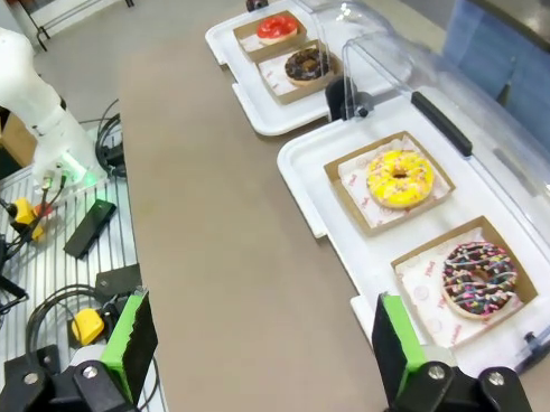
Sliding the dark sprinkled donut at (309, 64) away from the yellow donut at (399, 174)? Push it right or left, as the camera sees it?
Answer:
left
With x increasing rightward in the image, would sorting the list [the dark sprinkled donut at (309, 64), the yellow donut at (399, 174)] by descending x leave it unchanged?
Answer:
no
